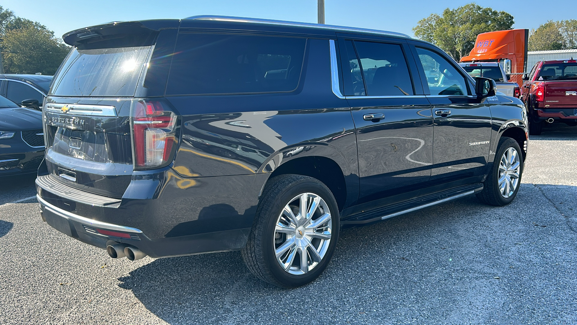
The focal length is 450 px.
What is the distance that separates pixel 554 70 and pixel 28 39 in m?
61.1

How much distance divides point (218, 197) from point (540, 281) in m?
2.41

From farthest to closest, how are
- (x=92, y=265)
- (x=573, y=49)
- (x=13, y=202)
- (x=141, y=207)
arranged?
(x=573, y=49) → (x=13, y=202) → (x=92, y=265) → (x=141, y=207)

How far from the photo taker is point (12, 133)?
639 centimetres

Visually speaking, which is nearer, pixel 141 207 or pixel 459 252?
pixel 141 207

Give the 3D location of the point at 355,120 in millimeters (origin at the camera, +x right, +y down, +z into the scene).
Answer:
(512, -323, 3492)

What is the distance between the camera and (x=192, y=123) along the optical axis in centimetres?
265

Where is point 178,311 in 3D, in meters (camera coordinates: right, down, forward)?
(-0.72, 0.97, 2.96)

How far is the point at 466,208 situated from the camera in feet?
17.4

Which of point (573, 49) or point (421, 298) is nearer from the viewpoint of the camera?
point (421, 298)

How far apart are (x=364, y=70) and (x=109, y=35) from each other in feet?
6.46

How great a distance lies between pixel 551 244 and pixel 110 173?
372 cm

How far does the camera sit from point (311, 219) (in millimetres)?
3316

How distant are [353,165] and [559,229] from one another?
2.46 metres

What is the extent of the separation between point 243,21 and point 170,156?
1107mm

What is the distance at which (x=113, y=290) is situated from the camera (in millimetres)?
3293

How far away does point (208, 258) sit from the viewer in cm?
386

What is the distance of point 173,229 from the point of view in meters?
2.70

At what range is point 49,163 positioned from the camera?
3.38 metres

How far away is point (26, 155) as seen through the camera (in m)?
6.41

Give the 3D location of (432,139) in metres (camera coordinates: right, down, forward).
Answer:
(1.31, -0.21, 4.15)

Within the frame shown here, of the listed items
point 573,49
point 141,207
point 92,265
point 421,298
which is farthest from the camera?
point 573,49

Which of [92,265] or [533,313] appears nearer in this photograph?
[533,313]
